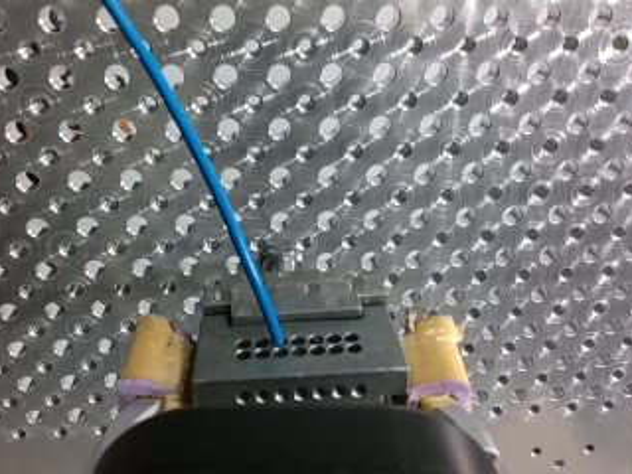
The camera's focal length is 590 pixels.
Which is farther away in this picture, the perforated metal desk at (559, 149) or the spot at (575, 445)?
The spot at (575, 445).
Which is farther away in this picture, the spot at (257, 56) or the spot at (522, 392)?
The spot at (522, 392).
Is the camera more than 40 centimetres away from the spot at (200, 70)? Answer yes or no.
No.
Tell me the distance from the viewpoint to the spot at (239, 158). No need to be exact.
About 24 centimetres.
What depth would a depth sensor at the camera report for the spot at (58, 60)? No need to be exact.
About 21 centimetres.
How much distance separates the camera from the spot at (443, 121)? No need to be exact.
About 24 centimetres.
Give the 3D distance separating the spot at (239, 158) and the perforated metal desk at (559, 149). No need to be exact.
About 13 centimetres.
